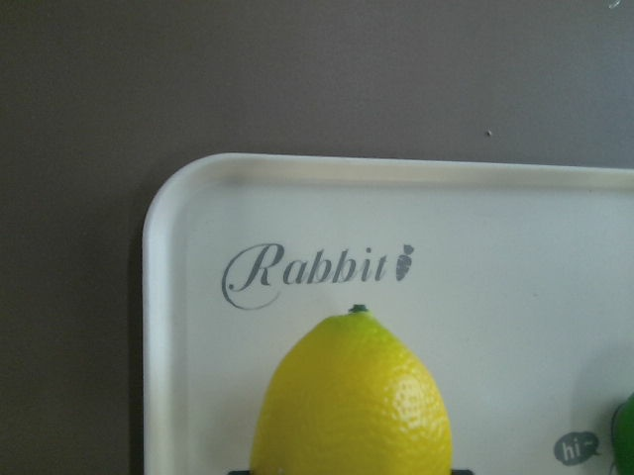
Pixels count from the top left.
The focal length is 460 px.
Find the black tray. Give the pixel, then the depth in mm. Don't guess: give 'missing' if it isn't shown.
missing
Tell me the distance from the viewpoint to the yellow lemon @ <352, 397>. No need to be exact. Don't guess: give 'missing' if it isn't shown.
122mm
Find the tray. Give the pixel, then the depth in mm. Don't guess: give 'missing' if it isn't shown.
<199, 257>, 189mm
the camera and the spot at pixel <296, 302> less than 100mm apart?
nope
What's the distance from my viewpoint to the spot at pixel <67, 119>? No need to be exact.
180mm
